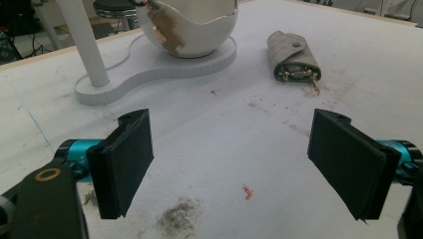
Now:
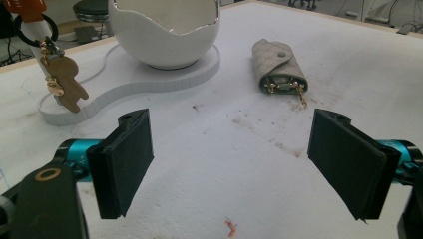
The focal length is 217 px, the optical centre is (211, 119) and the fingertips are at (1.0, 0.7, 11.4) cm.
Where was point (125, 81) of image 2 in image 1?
[148, 67]
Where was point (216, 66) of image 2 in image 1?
[233, 55]
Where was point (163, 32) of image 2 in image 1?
[185, 21]
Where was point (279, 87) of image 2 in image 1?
[293, 75]
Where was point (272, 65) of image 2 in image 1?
[287, 54]
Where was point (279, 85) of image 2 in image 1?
[293, 73]
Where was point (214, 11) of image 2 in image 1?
[233, 3]
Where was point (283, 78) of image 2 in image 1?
[297, 66]
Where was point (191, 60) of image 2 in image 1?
[209, 49]
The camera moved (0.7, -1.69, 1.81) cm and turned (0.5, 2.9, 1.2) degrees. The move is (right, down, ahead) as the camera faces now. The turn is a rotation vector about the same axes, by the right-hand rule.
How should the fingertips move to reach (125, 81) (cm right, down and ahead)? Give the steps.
In image 1: (148, 67)
Lens distortion: small
With the camera's turn undone = (148, 67) rotated by (-0.5, -2.9, -1.2) degrees = (135, 70)
Disparity in y = 70 - 81 = -11 px
Pixels from centre = 70 - 119 = -49 px
Depth = (focal length * move down - pixels from centre * move ahead) / disparity = (217 * (-1.69) - (-49) * 1.81) / (-11) = (-366.73 - (-88.69)) / (-11) = -278.04 / (-11) = 25.3 cm
Right of the camera = (x - centre x) * depth / focal length = (125 - 211) * 25.3 / 217 = -10.0 cm
Down from the camera = (y - centre y) * depth / focal length = (81 - 119) * 25.3 / 217 = -4.4 cm
Offset = (right, down, depth) - fingertips = (-10.0, -4.4, 25.3) - (1.0, 0.7, 11.4) = (-11.0, -5.1, 13.9) cm
Would closing now pinch that exact spot? no
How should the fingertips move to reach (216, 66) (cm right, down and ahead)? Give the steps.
In image 1: (233, 55)
Lens distortion: small
With the camera's turn undone = (233, 55) rotated by (-0.5, -2.9, -1.2) degrees = (221, 57)
Disparity in y = 57 - 66 = -9 px, too small to triangulate
Depth by eye ≈ 31.4 cm
Right of the camera ≈ 0.8 cm
Down from the camera ≈ -7.8 cm
Offset = (right, down, depth) - fingertips = (0.8, -7.8, 31.4) - (1.0, 0.7, 11.4) = (-0.2, -8.5, 20.0) cm
Would closing now pinch that exact spot? no
